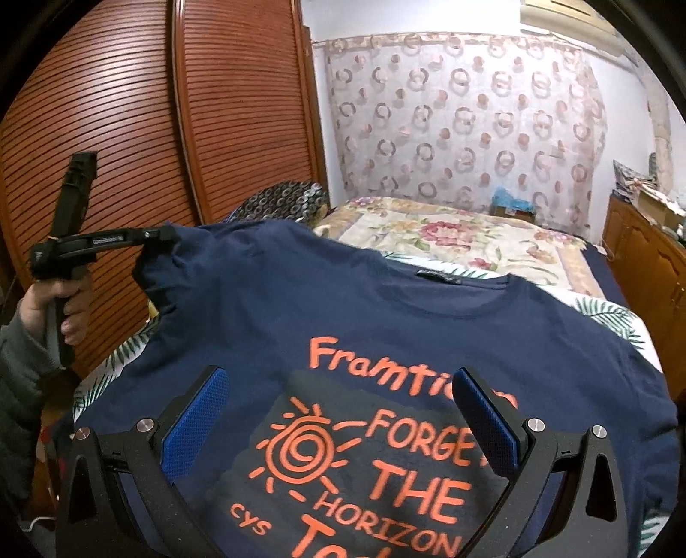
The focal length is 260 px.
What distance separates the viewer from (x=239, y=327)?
0.949ft

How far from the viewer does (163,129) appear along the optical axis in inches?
24.44

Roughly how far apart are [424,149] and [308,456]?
2.15 meters

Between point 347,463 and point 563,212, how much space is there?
218.2 cm

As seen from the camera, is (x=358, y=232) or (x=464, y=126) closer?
(x=358, y=232)

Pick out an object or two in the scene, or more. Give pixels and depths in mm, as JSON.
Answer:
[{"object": "navy T-shirt", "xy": [343, 309], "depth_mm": 306}, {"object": "floral bedspread", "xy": [450, 241], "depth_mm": 1082}]

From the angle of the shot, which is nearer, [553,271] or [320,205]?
[320,205]

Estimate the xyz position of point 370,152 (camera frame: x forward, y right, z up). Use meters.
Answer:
(2.044, 0.242, 1.200)

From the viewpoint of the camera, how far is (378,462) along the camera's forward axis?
6.33 inches

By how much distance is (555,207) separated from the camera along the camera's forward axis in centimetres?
143.2

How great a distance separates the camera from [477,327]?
257 mm

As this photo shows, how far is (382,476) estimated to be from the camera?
15.1cm

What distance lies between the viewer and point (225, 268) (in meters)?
0.33

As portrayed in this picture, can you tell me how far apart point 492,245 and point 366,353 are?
1022 mm

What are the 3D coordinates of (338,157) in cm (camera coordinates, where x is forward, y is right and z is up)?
(221.3, -2.8, 124.0)

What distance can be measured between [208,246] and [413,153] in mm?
1985

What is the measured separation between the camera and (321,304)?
31.7 cm

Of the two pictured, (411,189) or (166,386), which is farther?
(411,189)
